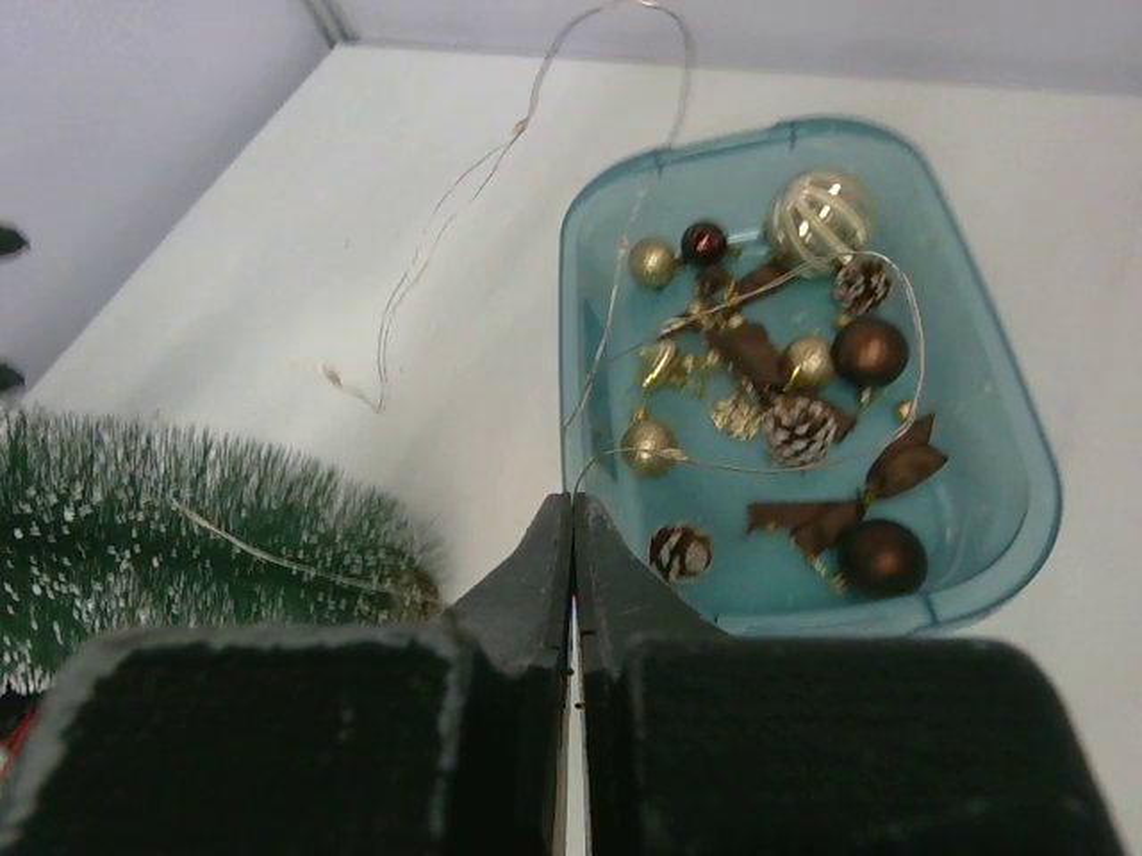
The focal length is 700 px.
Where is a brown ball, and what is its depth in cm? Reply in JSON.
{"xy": [882, 553], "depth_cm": 37.9}
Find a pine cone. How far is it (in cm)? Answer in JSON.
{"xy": [798, 427], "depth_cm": 42.9}
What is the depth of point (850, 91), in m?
0.629
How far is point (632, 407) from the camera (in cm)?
50.9
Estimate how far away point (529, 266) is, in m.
0.614
